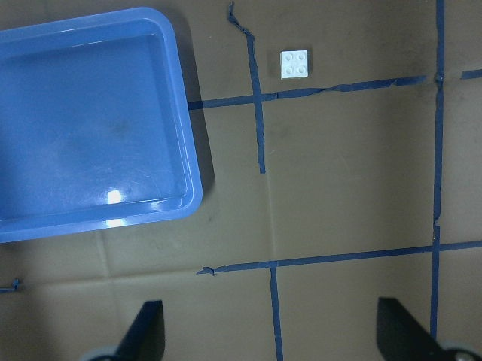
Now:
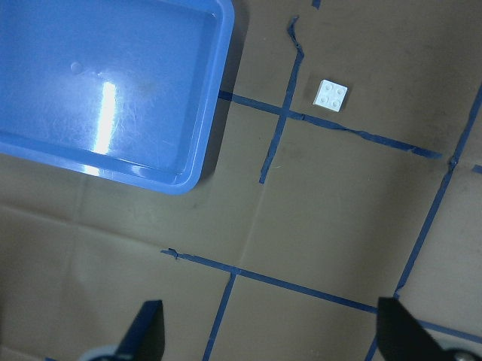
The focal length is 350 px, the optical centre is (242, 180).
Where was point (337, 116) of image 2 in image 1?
[308, 81]
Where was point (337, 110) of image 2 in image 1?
[305, 75]
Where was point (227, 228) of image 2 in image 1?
[248, 227]
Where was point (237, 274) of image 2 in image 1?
[276, 267]
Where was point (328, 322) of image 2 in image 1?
[381, 278]
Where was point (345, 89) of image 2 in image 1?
[305, 52]
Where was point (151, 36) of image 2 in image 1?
[105, 78]
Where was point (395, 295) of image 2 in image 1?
[436, 228]
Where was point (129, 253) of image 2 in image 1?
[169, 286]
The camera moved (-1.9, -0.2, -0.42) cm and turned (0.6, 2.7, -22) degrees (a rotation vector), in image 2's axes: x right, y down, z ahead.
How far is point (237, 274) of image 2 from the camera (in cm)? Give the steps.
Match in image 1: (276, 267)
Lens distortion: small
Without the rotation = (276, 267) rotated by (-0.6, -2.7, 22) degrees = (224, 274)
Shift in x = 224 - 237 = -13 px
Pixels from centre = 224 - 242 = -18 px
Depth = (focal length × move right - pixels from centre × move ahead) / shift = (350 × (-1.9) - (-18) × (-0.42)) / (-13) = (-665 - 7.56) / (-13) = -672.56 / (-13) = 51.7 cm
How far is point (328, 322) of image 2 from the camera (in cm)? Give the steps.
Match in image 1: (381, 278)
Lens distortion: small
Without the rotation = (381, 278) rotated by (-0.6, -2.7, 22) degrees = (316, 322)
Shift in x = 316 - 328 = -12 px
Pixels from centre = 316 - 242 = 74 px
Depth = (focal length × move right - pixels from centre × move ahead) / shift = (350 × (-1.9) - 74 × (-0.42)) / (-12) = (-665 - (-31.08)) / (-12) = -633.92 / (-12) = 52.8 cm
